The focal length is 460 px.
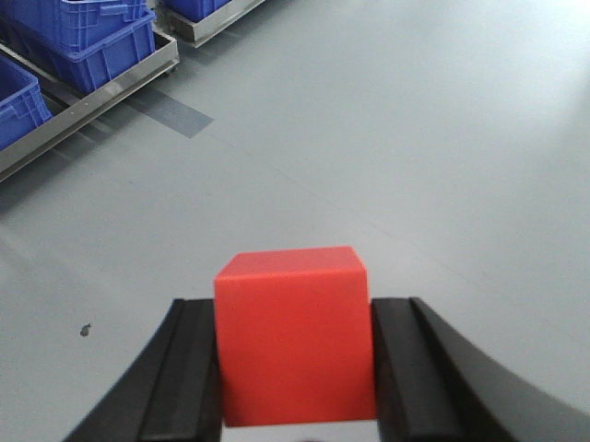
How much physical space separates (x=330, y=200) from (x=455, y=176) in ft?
1.44

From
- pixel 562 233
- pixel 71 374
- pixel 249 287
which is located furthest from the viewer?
pixel 562 233

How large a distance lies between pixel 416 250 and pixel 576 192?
1.890ft

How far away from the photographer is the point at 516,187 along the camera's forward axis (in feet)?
4.98

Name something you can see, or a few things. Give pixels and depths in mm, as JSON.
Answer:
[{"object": "red cube", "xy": [296, 335], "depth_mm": 108}]

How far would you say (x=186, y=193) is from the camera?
4.750 feet

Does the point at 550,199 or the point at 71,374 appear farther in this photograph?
the point at 550,199

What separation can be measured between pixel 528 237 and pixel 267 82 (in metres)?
1.11

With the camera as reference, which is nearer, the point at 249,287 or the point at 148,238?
the point at 249,287

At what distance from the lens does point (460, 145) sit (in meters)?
1.64

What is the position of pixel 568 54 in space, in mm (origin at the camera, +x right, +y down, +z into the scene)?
(1339, -742, 2251)

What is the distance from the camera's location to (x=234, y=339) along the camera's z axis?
108mm

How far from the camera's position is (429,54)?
2016 millimetres

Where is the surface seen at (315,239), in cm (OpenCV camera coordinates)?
(7.0, 10.8, 146.2)

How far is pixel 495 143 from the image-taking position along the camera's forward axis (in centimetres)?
164.8

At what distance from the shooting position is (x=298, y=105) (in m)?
1.74

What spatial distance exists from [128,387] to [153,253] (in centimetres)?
128.4

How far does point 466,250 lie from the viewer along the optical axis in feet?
4.45
